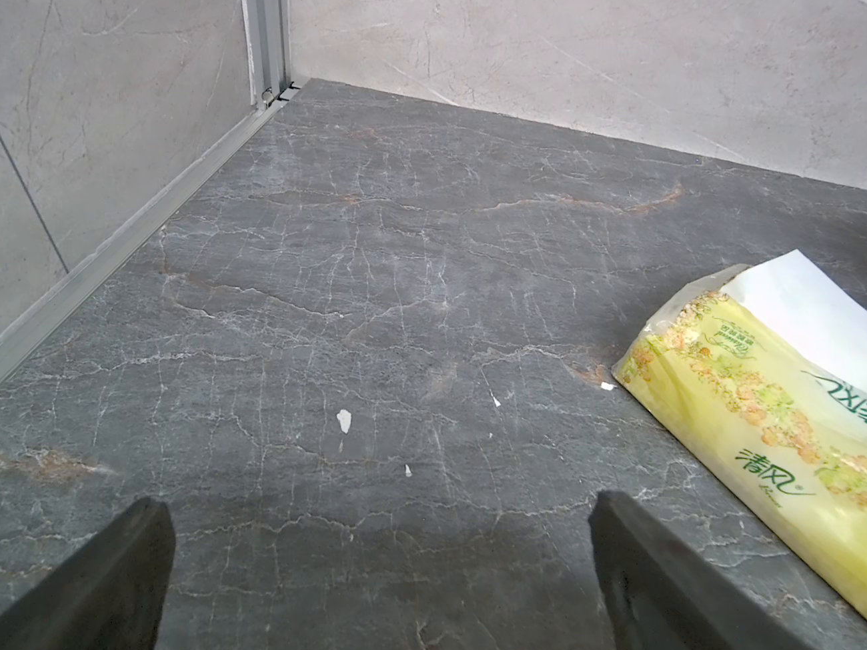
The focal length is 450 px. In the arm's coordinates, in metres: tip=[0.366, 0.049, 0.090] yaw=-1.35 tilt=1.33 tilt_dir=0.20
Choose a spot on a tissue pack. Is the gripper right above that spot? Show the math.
Tissue pack: at (815, 442)
Where the gripper would land: (362, 631)
Error right in the picture ≈ 0.158 m
Error up in the picture ≈ 0.045 m
Picture right, in the arm's axes = (cos(yaw), sin(yaw)) = (cos(-1.35), sin(-1.35)) = (0.219, -0.976)
Picture up, in the arm's axes = (-sin(yaw), cos(yaw)) = (0.976, 0.219)
Move = error right × picture right + error up × picture up = 0.158 × (0.219, -0.976) + 0.045 × (0.976, 0.219) = (0.079, -0.144) m
Target = tip + move = (0.366, 0.049) + (0.079, -0.144) = (0.445, -0.095) m
Length of the move = √(0.079² + (-0.144)²) = 0.164 m
Lined up (within 0.02 m)? 0.164 ≥ 0.02, so no
